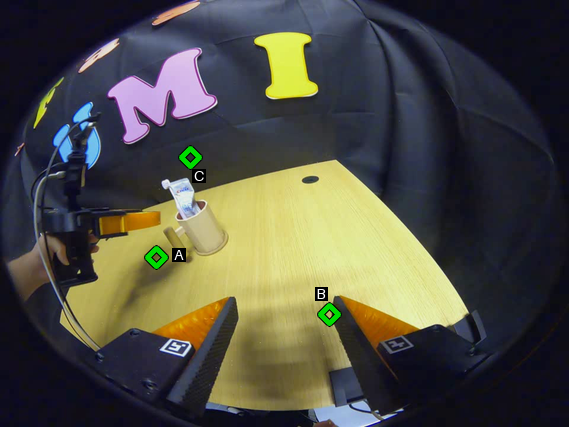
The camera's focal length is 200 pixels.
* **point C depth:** 0.59 metres
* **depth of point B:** 0.24 metres
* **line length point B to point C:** 0.66 metres
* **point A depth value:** 0.42 metres
